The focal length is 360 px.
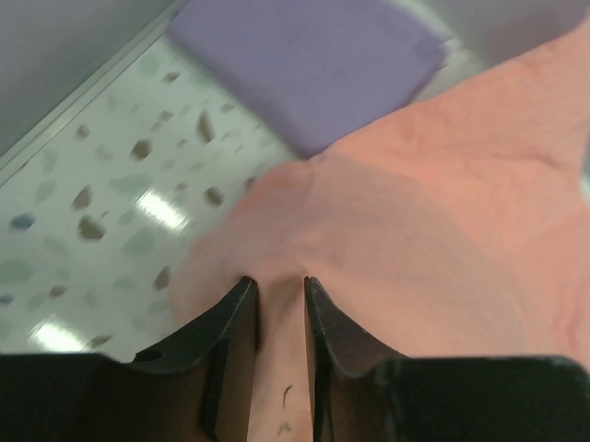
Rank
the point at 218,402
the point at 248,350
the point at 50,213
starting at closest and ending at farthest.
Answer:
the point at 218,402
the point at 248,350
the point at 50,213

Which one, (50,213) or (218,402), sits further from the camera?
(50,213)

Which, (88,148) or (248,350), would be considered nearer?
(248,350)

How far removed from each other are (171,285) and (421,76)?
383 mm

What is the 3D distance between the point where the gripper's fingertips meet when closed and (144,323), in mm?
219

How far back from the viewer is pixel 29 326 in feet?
0.930

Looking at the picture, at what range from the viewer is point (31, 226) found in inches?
11.61

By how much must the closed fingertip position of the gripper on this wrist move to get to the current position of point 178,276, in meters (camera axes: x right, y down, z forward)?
(-0.103, 0.024, 0.178)

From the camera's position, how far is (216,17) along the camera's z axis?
0.362 meters

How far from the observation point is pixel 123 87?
1.118ft

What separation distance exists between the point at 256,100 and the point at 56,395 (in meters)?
0.354

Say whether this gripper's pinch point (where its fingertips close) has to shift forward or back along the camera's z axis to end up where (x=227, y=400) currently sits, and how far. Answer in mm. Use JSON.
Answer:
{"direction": "back", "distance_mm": 66}

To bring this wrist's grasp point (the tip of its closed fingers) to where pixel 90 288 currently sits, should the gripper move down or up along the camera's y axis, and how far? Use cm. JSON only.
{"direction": "down", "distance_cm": 3.1}

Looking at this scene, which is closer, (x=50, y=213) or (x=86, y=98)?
(x=50, y=213)

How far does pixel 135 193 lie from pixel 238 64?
16.2 cm

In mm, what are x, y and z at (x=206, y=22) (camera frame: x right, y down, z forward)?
(-94, -202, 356)

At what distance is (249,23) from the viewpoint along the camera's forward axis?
0.375m

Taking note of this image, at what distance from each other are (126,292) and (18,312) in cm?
7.9

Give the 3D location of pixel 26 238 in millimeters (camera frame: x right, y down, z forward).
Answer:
(-226, 12, 292)

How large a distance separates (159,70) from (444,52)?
1.270ft

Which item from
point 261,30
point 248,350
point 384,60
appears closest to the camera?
point 248,350

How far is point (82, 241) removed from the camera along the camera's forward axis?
0.307 metres

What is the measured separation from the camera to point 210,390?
0.070 metres

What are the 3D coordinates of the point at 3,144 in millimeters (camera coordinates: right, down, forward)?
(-245, -66, 292)

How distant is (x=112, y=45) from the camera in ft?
1.163

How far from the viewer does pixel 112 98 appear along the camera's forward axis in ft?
1.101

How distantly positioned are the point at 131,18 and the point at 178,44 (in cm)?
6.4
